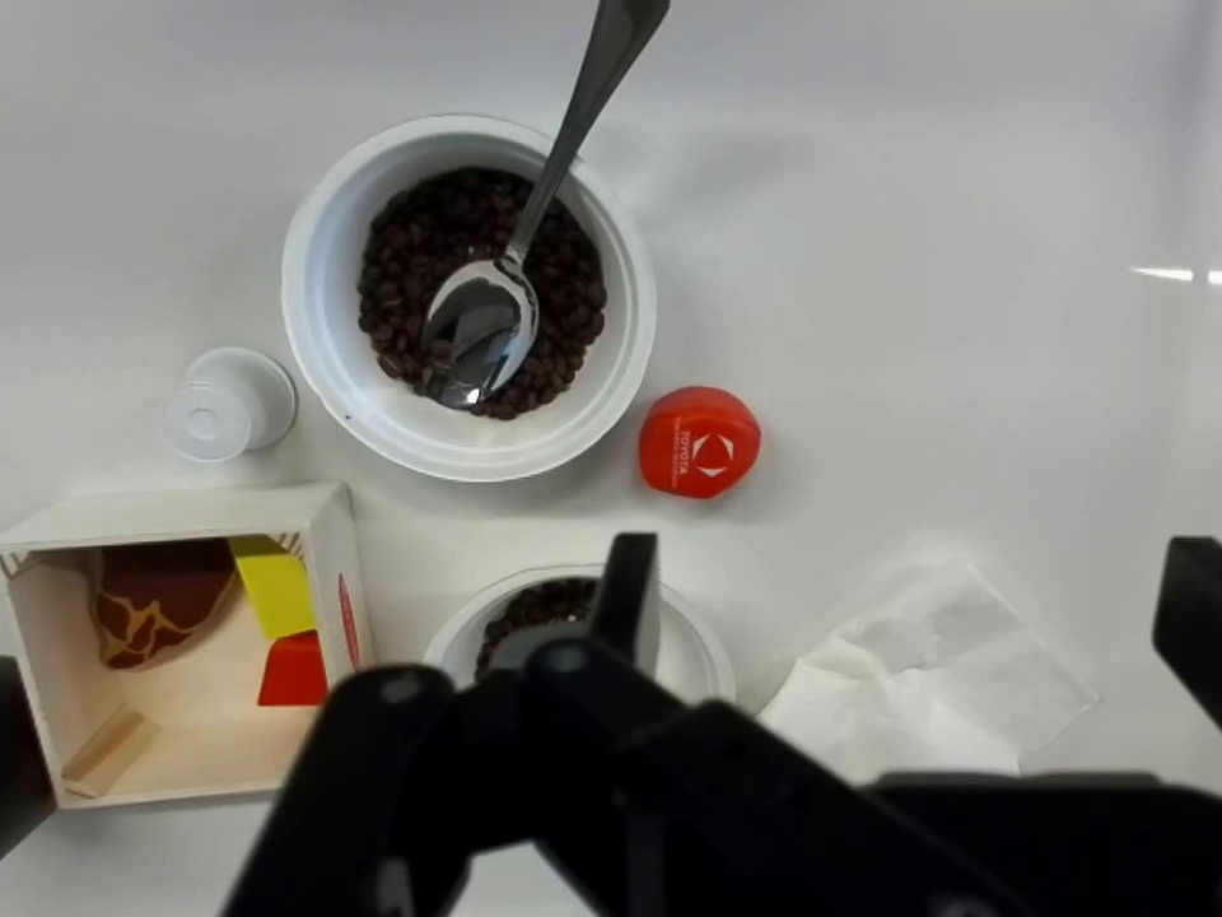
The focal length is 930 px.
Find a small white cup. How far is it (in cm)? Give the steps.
Location: (233, 405)
Opposite edges: (210, 351), (244, 452)
Size in the image = √((244 − 210)² + (452 − 351)²) = 107 px
Physical size ≈ 5.0 cm
Distance from the camera = focal length × physical size ÷ size in the image = 930 × 5.0 ÷ 107 = 43.5 cm
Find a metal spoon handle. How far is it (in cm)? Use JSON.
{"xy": [612, 55], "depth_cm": 35.9}
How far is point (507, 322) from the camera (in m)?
0.409
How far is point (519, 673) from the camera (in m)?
0.115
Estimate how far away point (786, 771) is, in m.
0.088
